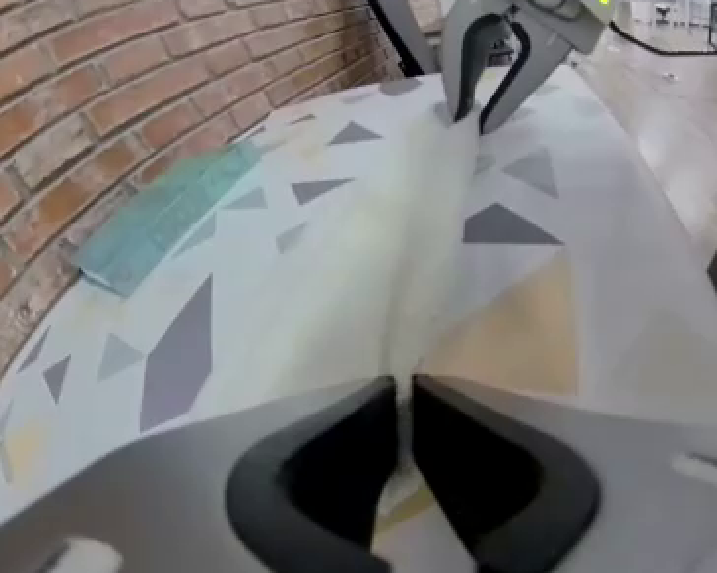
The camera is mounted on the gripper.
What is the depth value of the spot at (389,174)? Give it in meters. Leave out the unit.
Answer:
0.248
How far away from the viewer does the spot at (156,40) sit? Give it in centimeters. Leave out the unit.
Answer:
32.9
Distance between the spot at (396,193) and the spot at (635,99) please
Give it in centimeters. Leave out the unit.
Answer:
288.1
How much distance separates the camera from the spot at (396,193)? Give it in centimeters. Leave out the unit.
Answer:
22.2
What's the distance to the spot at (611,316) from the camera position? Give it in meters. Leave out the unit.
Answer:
0.109
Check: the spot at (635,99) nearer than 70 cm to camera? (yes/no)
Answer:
no
